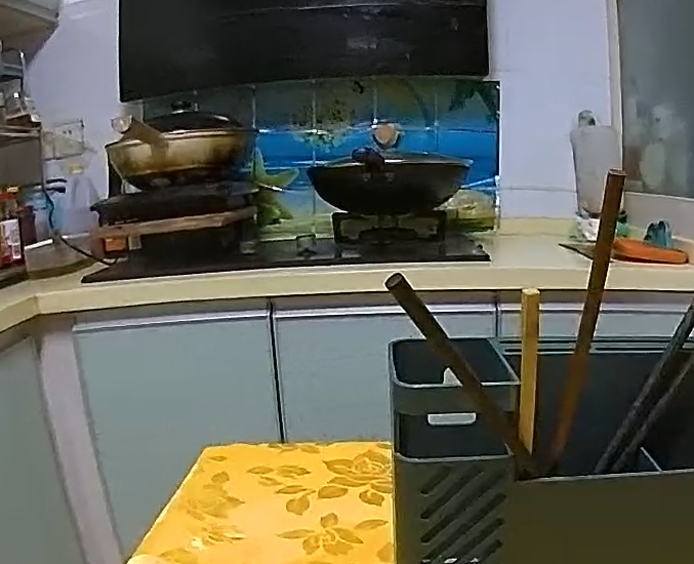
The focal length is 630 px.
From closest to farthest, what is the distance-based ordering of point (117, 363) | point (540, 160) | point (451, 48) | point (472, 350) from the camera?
point (472, 350)
point (117, 363)
point (451, 48)
point (540, 160)

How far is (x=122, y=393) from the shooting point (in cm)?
105.7

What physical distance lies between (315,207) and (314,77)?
0.331m

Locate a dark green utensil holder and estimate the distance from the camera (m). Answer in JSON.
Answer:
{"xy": [576, 560], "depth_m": 0.280}

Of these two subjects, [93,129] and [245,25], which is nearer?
[245,25]

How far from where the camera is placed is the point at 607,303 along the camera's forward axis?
986 millimetres

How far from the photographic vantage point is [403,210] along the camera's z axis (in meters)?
1.215

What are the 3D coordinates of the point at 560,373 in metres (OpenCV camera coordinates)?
(0.108, 0.044, 0.306)

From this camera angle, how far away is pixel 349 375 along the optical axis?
1.029 m

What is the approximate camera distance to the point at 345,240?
1.294 meters

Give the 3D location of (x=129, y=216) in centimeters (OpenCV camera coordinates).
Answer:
(-40.9, -13.7, 115.3)

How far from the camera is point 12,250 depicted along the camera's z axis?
1297mm

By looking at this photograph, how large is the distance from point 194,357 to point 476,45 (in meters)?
0.905

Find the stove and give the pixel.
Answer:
[299, 242]

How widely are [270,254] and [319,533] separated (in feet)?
2.606

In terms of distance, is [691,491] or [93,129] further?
[93,129]

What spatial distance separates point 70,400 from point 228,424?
30.7 centimetres

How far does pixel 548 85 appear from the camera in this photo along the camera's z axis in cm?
146.0

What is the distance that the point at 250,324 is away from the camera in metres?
1.024
